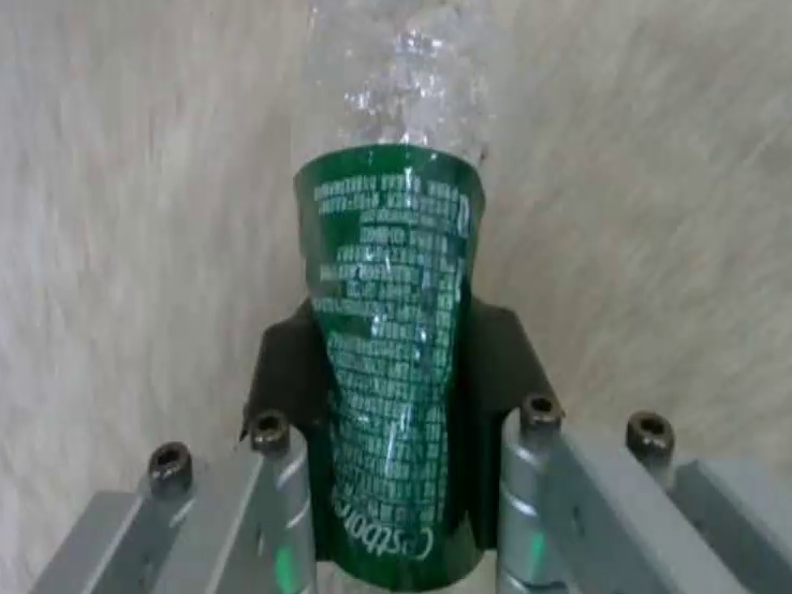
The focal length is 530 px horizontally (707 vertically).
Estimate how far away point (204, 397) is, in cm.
17.4
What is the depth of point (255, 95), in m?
0.183
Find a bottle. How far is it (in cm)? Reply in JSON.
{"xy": [393, 125], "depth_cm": 10.8}
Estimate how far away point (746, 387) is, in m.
0.153
